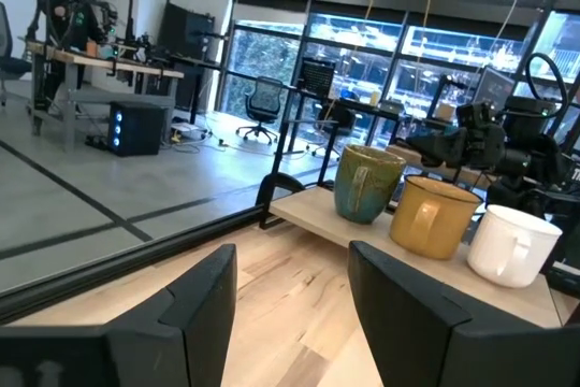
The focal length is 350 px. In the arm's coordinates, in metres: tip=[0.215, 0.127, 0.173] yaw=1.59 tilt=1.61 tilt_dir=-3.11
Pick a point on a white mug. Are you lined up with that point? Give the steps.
White mug: pixel (515, 241)
Where the gripper would land if lowered straight down: below the picture
Offset right in the picture ≈ 0.329 m
Offset up in the picture ≈ 0.297 m
Picture right, in the arm's axes = (cos(yaw), sin(yaw)) = (cos(1.59), sin(1.59)) = (-0.019, 1.000)
Picture up, in the arm's axes = (-sin(yaw), cos(yaw)) = (-1.000, -0.019)
Move = offset right × picture right + offset up × picture up = 0.329 × (-0.019, 1.000) + 0.297 × (-1.000, -0.019) = (-0.303, 0.323) m
Goal = tip + move = (0.215, 0.127) + (-0.303, 0.323) = (-0.088, 0.450) m
Distance to move = √((-0.303)² + 0.323²) = 0.443 m
Lined up (within 0.02 m)? 0.443 ≥ 0.02, so no
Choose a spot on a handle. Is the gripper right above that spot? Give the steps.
Handle: pixel (429, 209)
Where the gripper would land if lowered straight down: below the picture
Offset right in the picture ≈ 0.233 m
Offset up in the picture ≈ 0.341 m
Picture right, in the arm's axes = (cos(yaw), sin(yaw)) = (cos(1.59), sin(1.59)) = (-0.019, 1.000)
Picture up, in the arm's axes = (-sin(yaw), cos(yaw)) = (-1.000, -0.019)
Move = offset right × picture right + offset up × picture up = 0.233 × (-0.019, 1.000) + 0.341 × (-1.000, -0.019) = (-0.345, 0.227) m
Goal = tip + move = (0.215, 0.127) + (-0.345, 0.227) = (-0.130, 0.354) m
Distance to move = √((-0.345)² + 0.227²) = 0.413 m
Lined up (within 0.02 m)? 0.413 ≥ 0.02, so no
